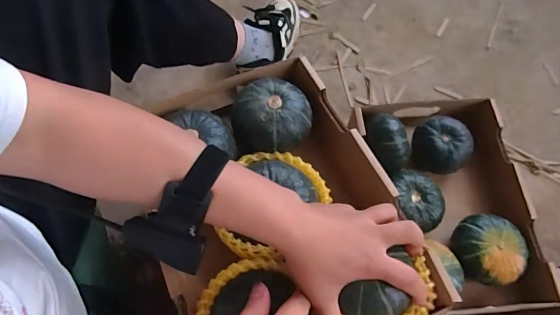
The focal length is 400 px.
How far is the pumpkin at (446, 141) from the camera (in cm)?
60.8
